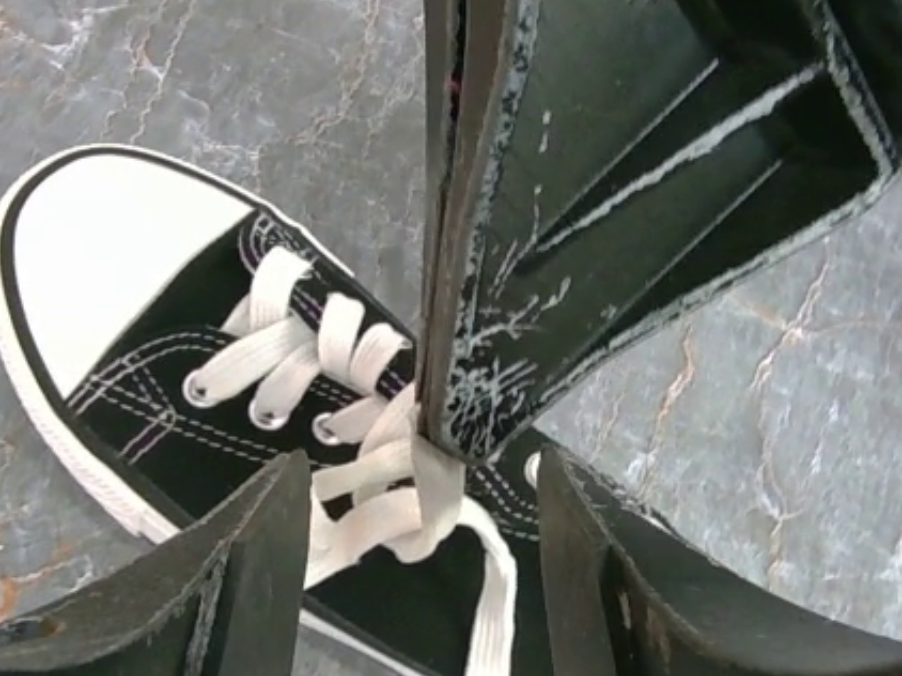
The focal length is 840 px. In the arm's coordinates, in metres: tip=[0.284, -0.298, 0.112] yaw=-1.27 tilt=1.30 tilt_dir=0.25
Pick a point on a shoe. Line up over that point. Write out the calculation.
Shoe: pixel (187, 341)
Going straight down, the gripper lands at: (404, 508)
Offset right in the image: about -0.051 m
Offset up in the image: about 0.045 m
Image right, in the arm's axes = (cos(yaw), sin(yaw)) = (cos(-1.27), sin(-1.27)) = (0.296, -0.955)
Image up, in the arm's axes = (-sin(yaw), cos(yaw)) = (0.955, 0.296)
Move = offset right * image right + offset up * image up = -0.051 * (0.296, -0.955) + 0.045 * (0.955, 0.296) = (0.028, 0.062) m
New position = tip + move = (0.284, -0.298) + (0.028, 0.062) = (0.312, -0.236) m
Distance to move = sqrt(0.028^2 + 0.062^2) = 0.068 m
Lined up before moving (within 0.02 m)? 0.068 >= 0.02, so no
